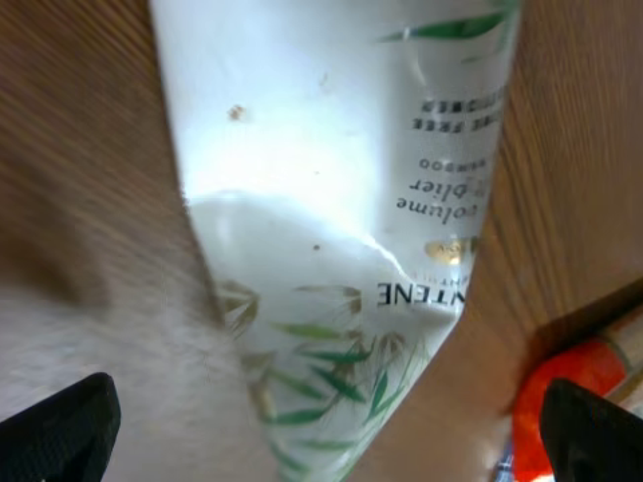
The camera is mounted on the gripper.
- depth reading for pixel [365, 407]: 0.108 m
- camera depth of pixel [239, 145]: 0.090 m
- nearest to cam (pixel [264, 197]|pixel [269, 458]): pixel [264, 197]
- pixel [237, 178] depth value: 0.093 m
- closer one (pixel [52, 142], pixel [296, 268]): pixel [52, 142]
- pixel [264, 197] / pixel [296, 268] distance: 0.018 m
